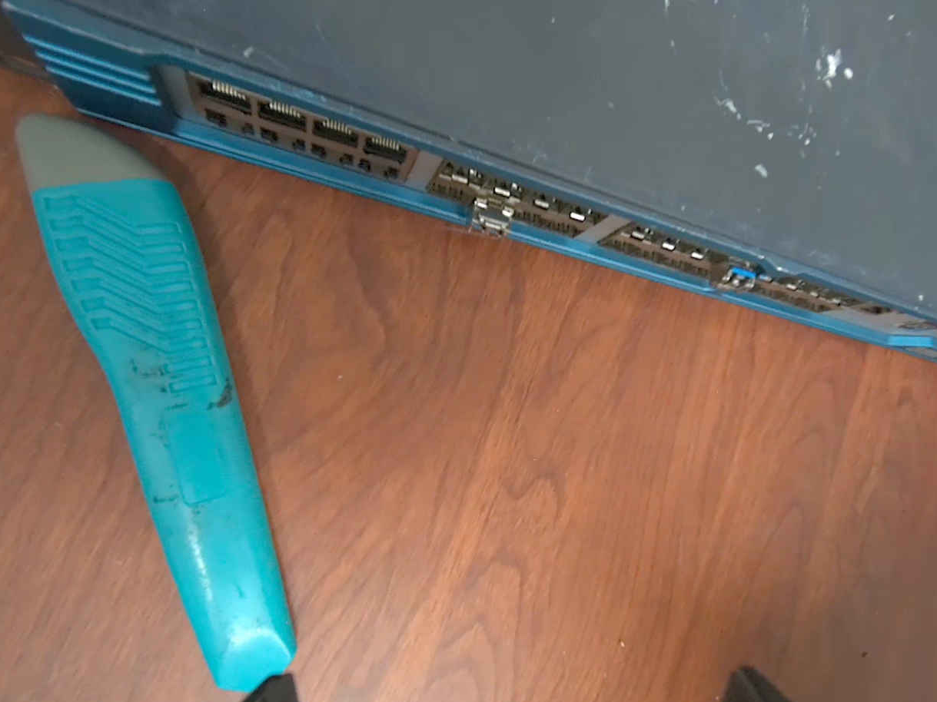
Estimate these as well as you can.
In the end effector frame, the vertical misalignment between the approach axis and the teal utility knife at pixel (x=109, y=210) is 2.7 inches up.
For the fingertips to be even with the teal utility knife, the arm must advance 3.1 inches.
Compared with the jaws, the teal utility knife is off to the left.
